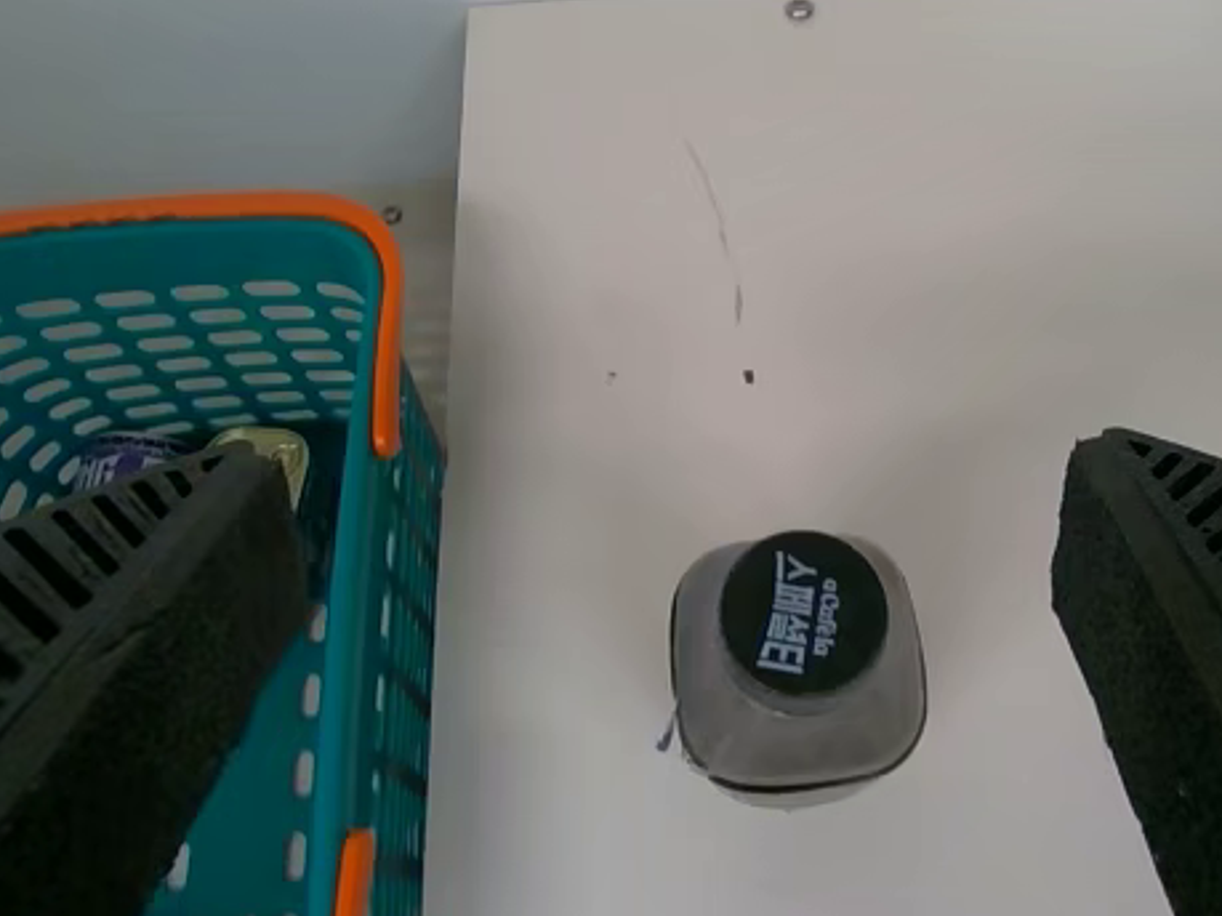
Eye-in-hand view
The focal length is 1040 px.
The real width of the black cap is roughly 3.5 cm.
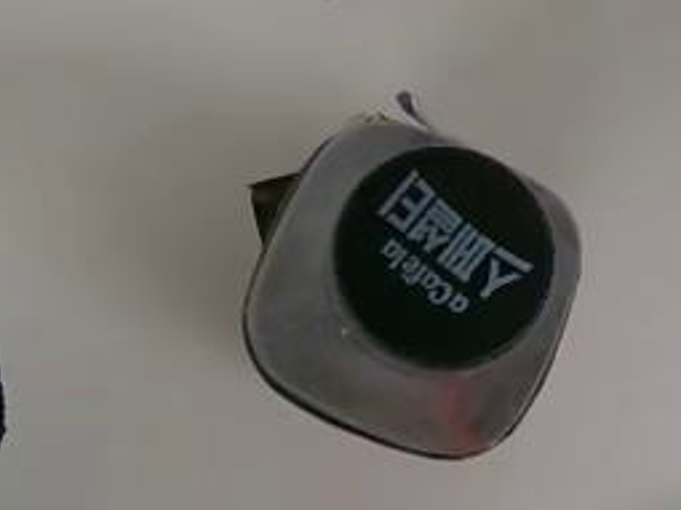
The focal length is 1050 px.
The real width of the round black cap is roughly 3.6 cm.
